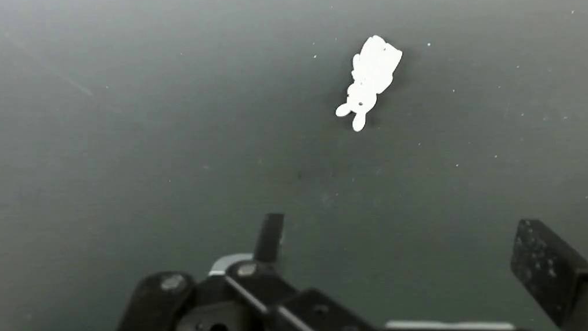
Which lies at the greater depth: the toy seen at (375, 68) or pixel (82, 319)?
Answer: pixel (82, 319)
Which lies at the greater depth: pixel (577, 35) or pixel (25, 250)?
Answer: pixel (25, 250)
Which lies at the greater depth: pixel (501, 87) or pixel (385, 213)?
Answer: pixel (385, 213)
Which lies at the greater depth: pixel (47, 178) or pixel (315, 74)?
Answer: pixel (47, 178)
